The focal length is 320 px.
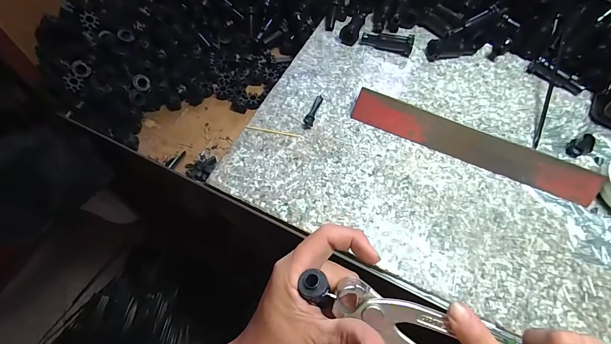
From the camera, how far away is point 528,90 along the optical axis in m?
0.413

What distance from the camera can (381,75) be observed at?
40.8 cm

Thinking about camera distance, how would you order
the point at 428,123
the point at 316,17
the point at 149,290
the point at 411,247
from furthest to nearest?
the point at 149,290, the point at 316,17, the point at 428,123, the point at 411,247

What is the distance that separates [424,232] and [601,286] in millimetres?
166

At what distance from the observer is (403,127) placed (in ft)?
1.177

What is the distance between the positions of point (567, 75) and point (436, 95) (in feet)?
0.565

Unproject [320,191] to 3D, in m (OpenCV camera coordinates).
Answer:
(0.015, 0.020, 0.323)

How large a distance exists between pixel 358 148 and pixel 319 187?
65 millimetres

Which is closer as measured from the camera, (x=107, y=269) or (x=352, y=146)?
(x=352, y=146)

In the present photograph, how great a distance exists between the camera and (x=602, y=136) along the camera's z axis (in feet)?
1.264

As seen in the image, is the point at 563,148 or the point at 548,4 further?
the point at 548,4

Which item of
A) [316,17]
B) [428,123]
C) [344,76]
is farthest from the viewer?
[316,17]

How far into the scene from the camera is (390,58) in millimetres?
424

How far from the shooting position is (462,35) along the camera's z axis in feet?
1.397

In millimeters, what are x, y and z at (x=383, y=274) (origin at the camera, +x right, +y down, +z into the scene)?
(70, 93, 291)

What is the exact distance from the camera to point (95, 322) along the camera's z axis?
91.9cm

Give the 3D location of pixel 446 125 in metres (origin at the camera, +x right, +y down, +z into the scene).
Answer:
(0.151, -0.050, 0.344)

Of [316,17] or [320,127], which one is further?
[316,17]

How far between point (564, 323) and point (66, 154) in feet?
1.655

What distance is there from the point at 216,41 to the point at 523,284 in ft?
1.431

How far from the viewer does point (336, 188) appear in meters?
0.326

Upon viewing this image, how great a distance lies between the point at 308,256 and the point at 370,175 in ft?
0.490

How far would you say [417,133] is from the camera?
14.01 inches
